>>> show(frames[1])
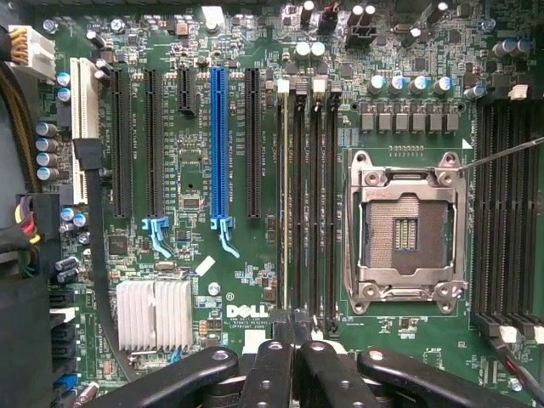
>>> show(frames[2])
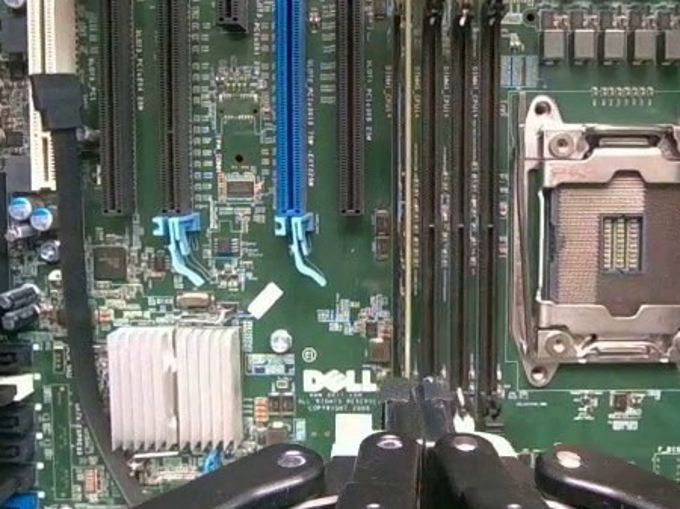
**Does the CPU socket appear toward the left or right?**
Right

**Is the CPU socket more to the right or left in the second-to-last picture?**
Right

